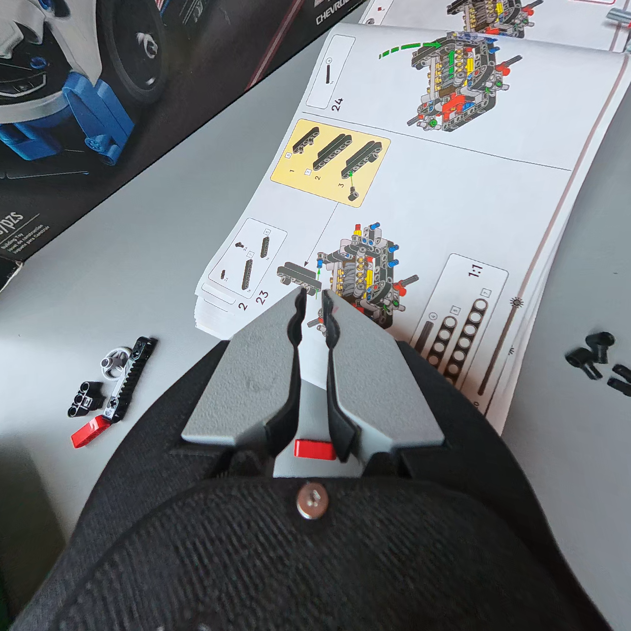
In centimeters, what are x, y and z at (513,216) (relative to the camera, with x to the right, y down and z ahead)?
(11.8, -5.9, 15.8)

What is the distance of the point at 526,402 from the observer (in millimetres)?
139

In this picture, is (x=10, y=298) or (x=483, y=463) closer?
(x=483, y=463)

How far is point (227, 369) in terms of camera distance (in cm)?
8.3

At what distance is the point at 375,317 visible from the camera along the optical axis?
0.532 feet

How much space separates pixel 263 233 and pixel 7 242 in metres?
0.202

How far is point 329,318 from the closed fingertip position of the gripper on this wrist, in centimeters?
4.8

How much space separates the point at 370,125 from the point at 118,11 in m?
0.169

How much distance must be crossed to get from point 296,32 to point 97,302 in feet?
0.908

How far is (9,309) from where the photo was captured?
0.212 meters

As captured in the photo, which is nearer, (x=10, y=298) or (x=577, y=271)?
(x=577, y=271)

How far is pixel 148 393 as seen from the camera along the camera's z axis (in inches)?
6.89

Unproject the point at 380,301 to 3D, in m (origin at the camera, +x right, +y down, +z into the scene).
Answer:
(0.040, -0.009, 0.164)

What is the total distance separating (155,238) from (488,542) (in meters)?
0.246

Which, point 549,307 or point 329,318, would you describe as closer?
point 329,318

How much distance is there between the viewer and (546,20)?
19.5 centimetres

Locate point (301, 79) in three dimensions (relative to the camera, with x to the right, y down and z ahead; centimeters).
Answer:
(-1.2, -20.3, 22.7)

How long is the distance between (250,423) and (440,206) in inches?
6.72

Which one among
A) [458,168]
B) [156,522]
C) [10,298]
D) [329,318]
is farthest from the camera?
[10,298]

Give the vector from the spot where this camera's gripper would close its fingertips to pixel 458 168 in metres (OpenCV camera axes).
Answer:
(0.092, -0.079, 0.018)

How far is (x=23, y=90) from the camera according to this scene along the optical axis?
15.9cm

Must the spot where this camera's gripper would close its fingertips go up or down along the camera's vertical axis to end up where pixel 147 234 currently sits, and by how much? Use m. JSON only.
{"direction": "up", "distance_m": 0.050}

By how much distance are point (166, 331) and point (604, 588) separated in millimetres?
264

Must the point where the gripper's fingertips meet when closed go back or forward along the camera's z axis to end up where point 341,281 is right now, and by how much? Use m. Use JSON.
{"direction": "forward", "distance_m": 0.020}

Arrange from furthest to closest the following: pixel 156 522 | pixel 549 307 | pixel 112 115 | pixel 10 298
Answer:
pixel 10 298
pixel 112 115
pixel 549 307
pixel 156 522

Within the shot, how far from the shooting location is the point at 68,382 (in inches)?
7.34

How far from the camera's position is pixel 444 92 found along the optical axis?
0.579 feet
